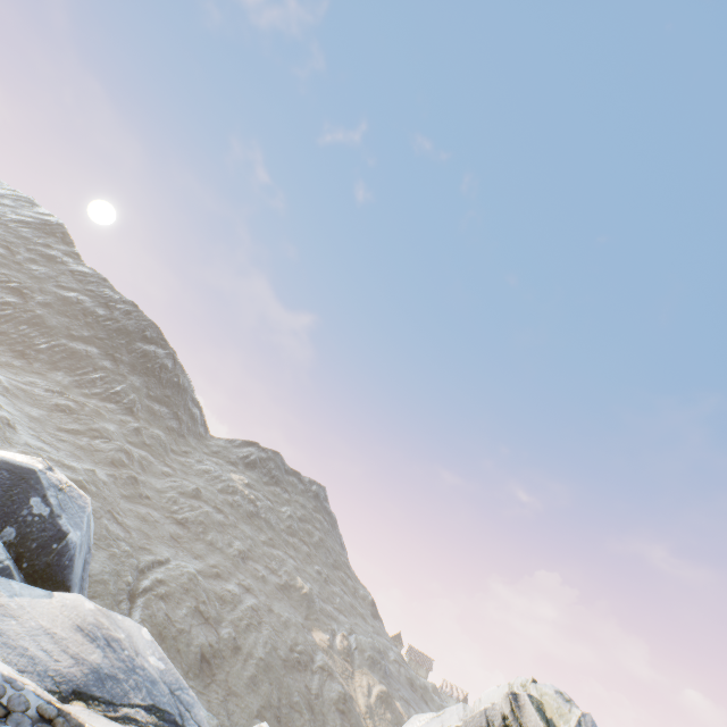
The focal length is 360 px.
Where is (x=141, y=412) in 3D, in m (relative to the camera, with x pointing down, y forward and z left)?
(9.84, 72.38, 44.22)

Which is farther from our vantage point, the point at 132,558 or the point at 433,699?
the point at 433,699

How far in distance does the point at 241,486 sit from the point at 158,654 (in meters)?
70.2

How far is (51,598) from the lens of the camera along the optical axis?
11117mm

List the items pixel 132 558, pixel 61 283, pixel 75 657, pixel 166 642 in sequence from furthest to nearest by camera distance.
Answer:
pixel 61 283 > pixel 132 558 > pixel 166 642 > pixel 75 657

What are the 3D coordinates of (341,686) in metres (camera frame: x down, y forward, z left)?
(36.12, 40.62, 2.48)

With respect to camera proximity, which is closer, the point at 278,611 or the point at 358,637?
the point at 278,611

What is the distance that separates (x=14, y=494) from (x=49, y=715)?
10900 mm

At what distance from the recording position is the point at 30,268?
73.4m

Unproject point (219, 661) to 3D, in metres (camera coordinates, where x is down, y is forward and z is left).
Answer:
(24.35, 29.69, 11.74)

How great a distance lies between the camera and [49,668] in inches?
352

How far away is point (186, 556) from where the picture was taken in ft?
137

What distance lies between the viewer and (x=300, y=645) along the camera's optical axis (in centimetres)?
4266

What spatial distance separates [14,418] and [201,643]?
3113 cm

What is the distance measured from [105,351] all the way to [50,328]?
9.94 meters

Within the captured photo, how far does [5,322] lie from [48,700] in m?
77.8

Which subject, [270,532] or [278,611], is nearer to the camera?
[278,611]

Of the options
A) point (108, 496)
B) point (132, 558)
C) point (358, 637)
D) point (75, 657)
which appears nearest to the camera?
point (75, 657)

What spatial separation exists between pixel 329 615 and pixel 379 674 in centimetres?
1112

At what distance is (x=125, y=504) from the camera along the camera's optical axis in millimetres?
41656

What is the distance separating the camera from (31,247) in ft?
257

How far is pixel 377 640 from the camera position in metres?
67.1

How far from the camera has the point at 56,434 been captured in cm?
4406
